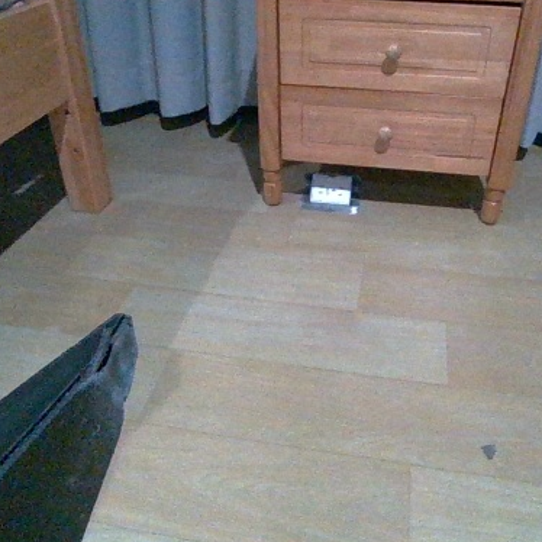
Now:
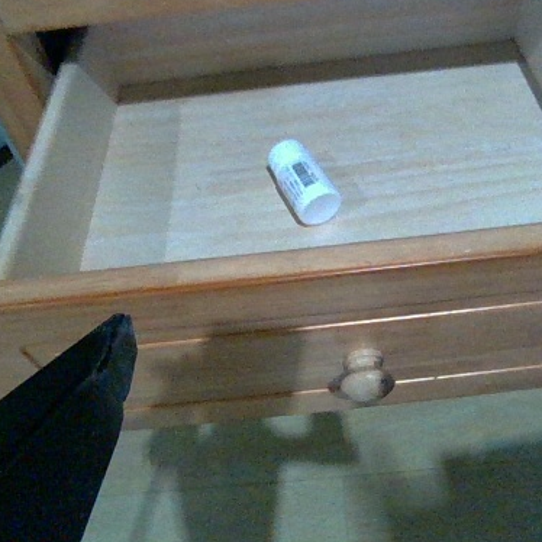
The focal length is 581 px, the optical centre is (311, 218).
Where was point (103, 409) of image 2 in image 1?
on the gripper
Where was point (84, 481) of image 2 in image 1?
on the gripper
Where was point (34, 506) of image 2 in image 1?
on the gripper
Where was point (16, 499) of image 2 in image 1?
on the gripper
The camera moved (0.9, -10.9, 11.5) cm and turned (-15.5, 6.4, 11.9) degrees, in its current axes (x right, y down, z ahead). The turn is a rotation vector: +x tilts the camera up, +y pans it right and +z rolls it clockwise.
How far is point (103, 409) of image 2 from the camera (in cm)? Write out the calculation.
In image 1: it moves with the camera, so can't triangulate
Depth by eye ≈ 8.8 cm
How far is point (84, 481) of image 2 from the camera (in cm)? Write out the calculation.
In image 1: it moves with the camera, so can't triangulate
Depth by eye ≈ 8.4 cm
